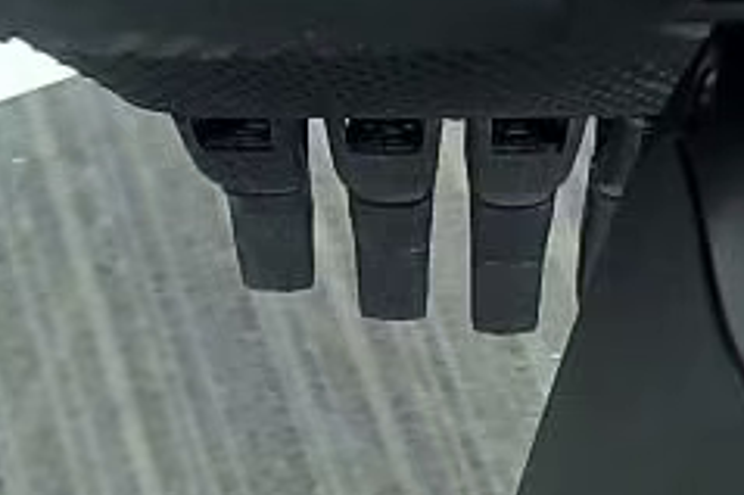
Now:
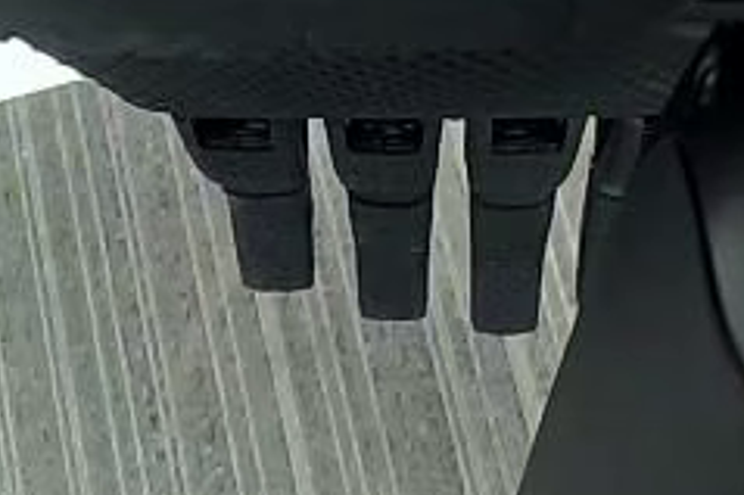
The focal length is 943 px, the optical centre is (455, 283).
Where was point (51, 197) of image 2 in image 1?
out of view
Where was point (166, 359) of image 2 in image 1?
[8, 420]
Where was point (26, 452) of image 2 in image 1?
out of view
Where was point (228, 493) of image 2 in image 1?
out of view
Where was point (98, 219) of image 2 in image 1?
out of view
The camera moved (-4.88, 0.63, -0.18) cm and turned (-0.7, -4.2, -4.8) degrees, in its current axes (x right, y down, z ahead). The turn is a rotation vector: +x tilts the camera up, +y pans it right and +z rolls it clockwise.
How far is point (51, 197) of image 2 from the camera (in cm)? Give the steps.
Match in image 1: out of view, so can't triangulate
Depth: about 58.8 cm
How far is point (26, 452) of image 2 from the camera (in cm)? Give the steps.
Match in image 1: out of view, so can't triangulate
Depth: about 56.4 cm
